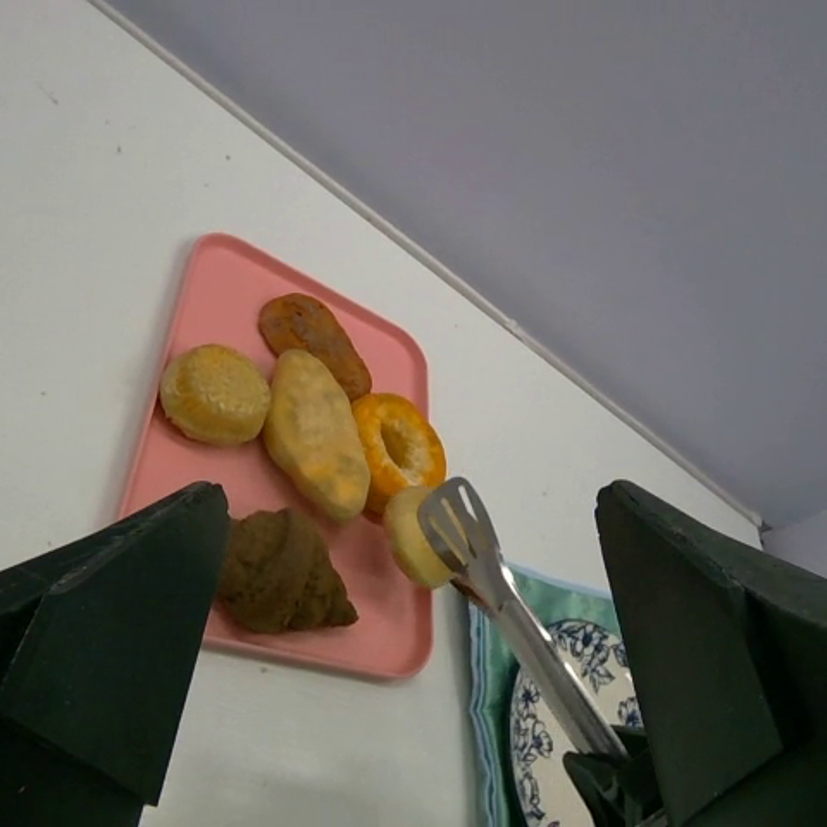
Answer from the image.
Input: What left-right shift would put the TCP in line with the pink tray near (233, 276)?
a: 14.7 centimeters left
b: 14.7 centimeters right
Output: a
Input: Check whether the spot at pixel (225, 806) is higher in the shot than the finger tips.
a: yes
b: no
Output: b
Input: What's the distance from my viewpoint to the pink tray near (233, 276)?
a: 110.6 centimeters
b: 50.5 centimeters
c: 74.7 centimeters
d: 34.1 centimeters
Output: b
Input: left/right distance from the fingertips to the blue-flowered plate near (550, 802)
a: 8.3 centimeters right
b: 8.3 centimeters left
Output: a
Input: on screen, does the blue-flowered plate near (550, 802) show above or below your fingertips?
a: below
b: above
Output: a
